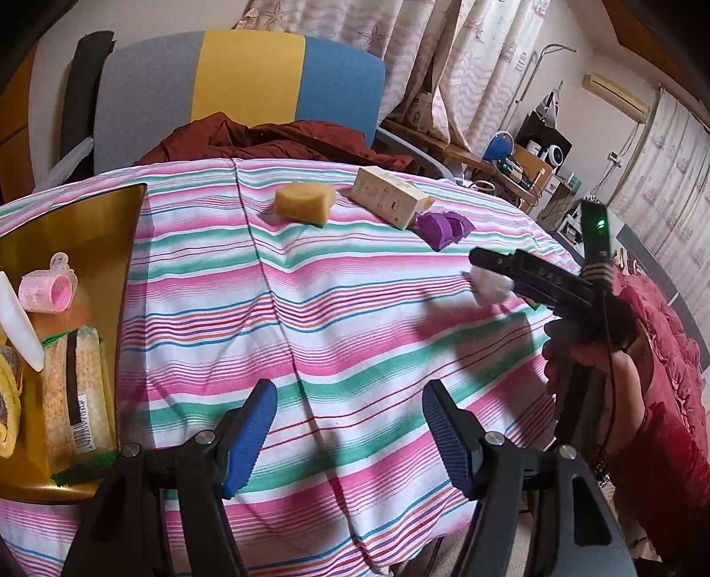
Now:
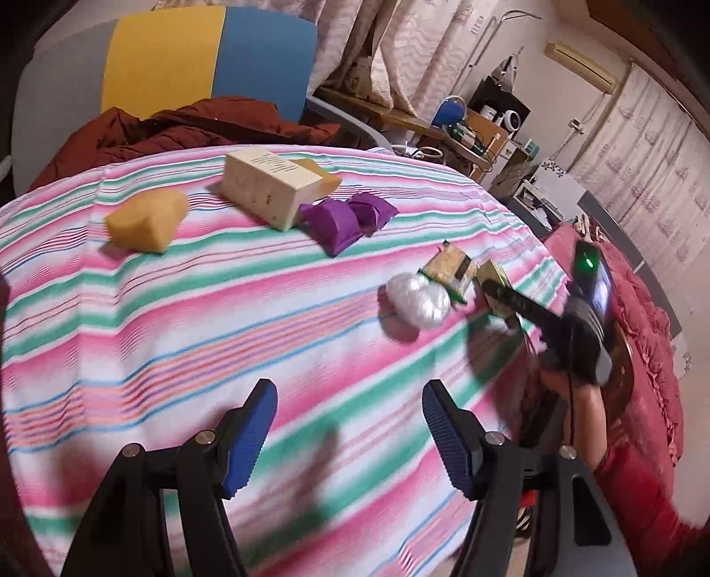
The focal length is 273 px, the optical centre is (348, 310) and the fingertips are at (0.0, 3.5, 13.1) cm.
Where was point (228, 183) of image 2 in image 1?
[358, 190]
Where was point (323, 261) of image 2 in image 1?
[432, 252]
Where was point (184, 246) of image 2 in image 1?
[337, 225]
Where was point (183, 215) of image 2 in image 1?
[332, 204]
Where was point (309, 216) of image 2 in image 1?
[418, 222]
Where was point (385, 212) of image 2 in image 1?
[467, 227]
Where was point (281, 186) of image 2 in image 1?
[406, 197]
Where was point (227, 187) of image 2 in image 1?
[357, 193]
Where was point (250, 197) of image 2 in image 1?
[377, 202]
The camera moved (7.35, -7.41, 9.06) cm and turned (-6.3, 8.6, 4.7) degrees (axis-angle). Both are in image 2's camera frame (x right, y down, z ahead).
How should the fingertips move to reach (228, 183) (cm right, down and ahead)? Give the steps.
Same point in image 1: (358, 190)
Lens distortion: too large to triangulate
Estimated depth ≈ 24.8 cm
Right of the camera ≈ -12.8 cm
Down from the camera ≈ -13.5 cm
Offset = (right, down, depth) - fingertips = (-12.8, -13.5, 24.8) - (0.0, 3.5, 13.1) = (-12.8, -17.0, 11.7) cm
Between the fingers? no
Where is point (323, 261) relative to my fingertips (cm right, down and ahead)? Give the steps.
Same point in image 1: (432, 252)
Lens distortion: too large to triangulate
Estimated depth ≈ 24.9 cm
Right of the camera = (x - centre x) · depth / focal length = (323 - 348) · 24.9 / 273 = -2.3 cm
Down from the camera = (y - centre y) · depth / focal length = (261 - 310) · 24.9 / 273 = -4.5 cm
Offset = (right, down, depth) - fingertips = (-2.3, -4.5, 24.9) - (0.0, 3.5, 13.1) = (-2.3, -8.0, 11.8) cm
Between the fingers? no
